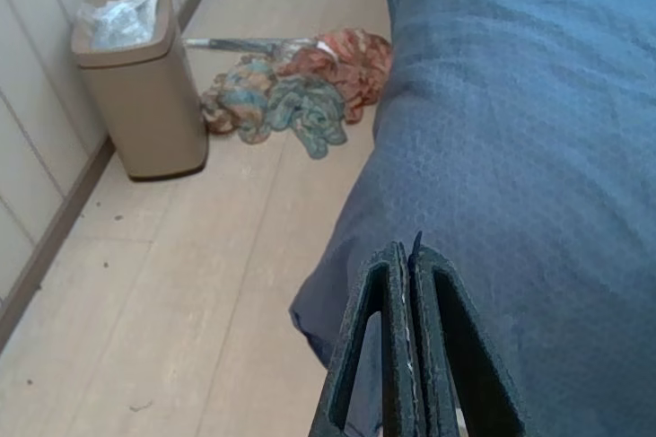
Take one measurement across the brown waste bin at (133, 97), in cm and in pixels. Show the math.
Actual span ≈ 18.7 cm
Edges: (101, 111), (190, 75)
Span in the image = sqrt((190 - 101)^2 + (111 - 75)^2) = 96 px
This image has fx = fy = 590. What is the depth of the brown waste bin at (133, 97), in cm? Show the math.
Depth = focal length * actual span / span in the image = 590 * 18.7 / 96 = 114.9 cm
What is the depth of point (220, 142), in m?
1.35
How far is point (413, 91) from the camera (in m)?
0.44
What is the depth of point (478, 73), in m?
0.41
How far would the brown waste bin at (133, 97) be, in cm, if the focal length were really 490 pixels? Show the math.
Depth = focal length * actual span / span in the image = 490 * 18.7 / 96 = 95.4 cm
